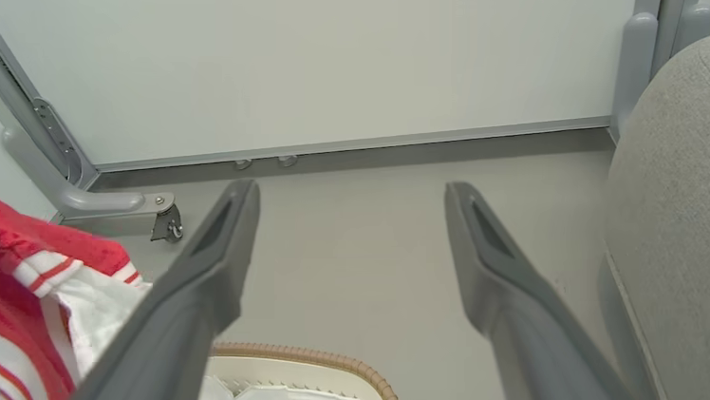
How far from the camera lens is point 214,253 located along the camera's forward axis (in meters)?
0.09

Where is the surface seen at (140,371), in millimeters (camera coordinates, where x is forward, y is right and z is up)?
(68, -31, -25)

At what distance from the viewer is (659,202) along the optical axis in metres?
0.36

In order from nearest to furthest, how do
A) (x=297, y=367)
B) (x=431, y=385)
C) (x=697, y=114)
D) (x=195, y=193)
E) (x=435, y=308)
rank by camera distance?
1. (x=697, y=114)
2. (x=297, y=367)
3. (x=431, y=385)
4. (x=435, y=308)
5. (x=195, y=193)

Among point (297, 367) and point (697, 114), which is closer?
point (697, 114)

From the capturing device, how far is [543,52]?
0.65 metres

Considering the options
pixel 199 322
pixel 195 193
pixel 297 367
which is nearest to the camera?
pixel 199 322

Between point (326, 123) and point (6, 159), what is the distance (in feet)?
1.65

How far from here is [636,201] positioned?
1.323ft

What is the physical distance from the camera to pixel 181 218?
33.26 inches

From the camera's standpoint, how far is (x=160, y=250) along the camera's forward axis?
790 mm

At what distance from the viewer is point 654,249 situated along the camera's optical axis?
14.68 inches

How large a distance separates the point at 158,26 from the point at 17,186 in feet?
1.12

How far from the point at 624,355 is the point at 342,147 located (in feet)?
1.59

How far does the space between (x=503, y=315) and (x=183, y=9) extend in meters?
0.70

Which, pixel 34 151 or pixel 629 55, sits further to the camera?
pixel 34 151

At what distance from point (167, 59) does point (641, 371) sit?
2.441 ft

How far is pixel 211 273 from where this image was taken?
0.279ft

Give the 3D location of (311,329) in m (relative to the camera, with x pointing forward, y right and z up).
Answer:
(0.630, -0.057, -0.168)

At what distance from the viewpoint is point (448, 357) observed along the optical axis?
56.7cm

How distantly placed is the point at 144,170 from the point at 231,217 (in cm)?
95.0

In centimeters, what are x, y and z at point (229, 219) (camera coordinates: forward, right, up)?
(9.9, -2.7, -0.4)

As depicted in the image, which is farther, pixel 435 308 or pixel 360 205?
pixel 360 205
